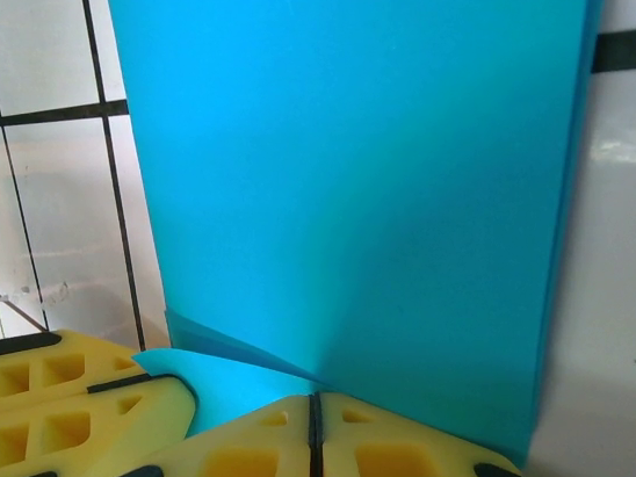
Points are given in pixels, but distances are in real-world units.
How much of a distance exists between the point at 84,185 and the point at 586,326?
147 mm

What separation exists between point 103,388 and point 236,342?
0.037m

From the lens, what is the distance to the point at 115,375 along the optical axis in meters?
0.117

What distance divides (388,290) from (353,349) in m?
0.015

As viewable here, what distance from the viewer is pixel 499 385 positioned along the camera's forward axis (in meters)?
0.065

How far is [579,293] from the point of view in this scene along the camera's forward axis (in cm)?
5.7

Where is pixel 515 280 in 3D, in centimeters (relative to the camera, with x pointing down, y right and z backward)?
(0.5, 2.6, -6.0)

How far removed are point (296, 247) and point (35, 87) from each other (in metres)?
0.131

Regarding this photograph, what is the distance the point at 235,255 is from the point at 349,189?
3.7 centimetres

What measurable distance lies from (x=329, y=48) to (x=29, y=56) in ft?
0.447

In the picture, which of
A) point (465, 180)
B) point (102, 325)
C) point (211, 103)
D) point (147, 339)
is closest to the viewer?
point (465, 180)

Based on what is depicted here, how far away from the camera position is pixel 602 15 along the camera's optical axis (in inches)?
1.95

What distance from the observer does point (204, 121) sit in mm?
97

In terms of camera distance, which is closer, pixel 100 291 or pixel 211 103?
pixel 211 103

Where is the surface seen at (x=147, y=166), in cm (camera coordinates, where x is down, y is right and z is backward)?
(-1.8, -4.4, -11.6)

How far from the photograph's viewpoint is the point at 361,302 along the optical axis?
0.079m

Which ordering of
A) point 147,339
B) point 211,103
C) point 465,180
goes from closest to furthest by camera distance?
point 465,180
point 211,103
point 147,339

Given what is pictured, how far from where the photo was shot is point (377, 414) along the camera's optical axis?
0.255 ft

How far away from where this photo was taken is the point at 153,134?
0.111 m

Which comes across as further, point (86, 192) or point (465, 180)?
point (86, 192)

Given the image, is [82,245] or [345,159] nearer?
[345,159]

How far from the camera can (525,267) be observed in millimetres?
59

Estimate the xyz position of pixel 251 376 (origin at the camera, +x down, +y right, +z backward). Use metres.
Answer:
(0.032, -0.016, -0.105)
